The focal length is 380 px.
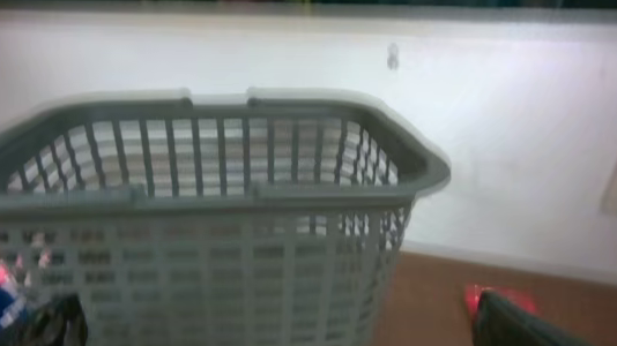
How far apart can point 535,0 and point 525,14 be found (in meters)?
0.024

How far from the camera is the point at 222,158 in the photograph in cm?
56.3

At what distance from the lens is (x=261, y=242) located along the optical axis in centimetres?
30.6

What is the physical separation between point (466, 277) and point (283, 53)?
475mm

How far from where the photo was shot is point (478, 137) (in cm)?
60.5

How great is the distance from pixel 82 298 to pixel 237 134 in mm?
305

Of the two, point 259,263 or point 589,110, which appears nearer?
point 259,263

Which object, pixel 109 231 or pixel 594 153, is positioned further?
pixel 594 153

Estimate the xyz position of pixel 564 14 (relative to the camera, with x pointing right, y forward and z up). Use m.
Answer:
(0.349, 0.536, 0.217)

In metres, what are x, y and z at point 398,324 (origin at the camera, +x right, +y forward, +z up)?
(0.125, 0.533, -0.213)

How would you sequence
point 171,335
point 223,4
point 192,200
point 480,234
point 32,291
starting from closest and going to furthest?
point 192,200
point 32,291
point 171,335
point 223,4
point 480,234

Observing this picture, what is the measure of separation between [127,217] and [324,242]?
6.17 inches

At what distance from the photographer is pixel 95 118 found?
0.487m

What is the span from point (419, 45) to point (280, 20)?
21.6 centimetres

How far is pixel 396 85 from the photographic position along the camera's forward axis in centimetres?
59.5

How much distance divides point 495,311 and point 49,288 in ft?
1.151

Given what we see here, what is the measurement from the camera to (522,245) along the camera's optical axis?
0.664 meters

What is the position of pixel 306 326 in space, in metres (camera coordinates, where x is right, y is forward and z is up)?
(-0.002, 0.375, -0.155)

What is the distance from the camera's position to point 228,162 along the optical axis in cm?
56.9

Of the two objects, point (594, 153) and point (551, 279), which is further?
point (551, 279)

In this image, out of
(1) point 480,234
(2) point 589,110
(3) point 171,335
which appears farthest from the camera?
(1) point 480,234

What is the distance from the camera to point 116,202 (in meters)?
0.258

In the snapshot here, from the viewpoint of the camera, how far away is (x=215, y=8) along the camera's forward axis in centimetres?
61.2
